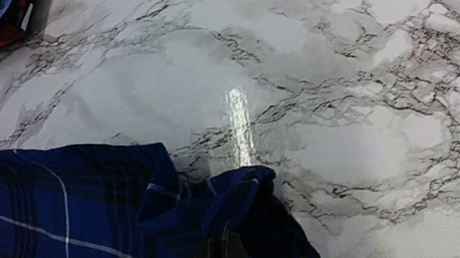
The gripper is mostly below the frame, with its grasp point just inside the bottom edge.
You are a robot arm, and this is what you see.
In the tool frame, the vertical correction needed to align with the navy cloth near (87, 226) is 3 in down.
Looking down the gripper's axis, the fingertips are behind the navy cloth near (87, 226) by 3 in.
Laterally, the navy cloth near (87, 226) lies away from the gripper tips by 3 in to the left.
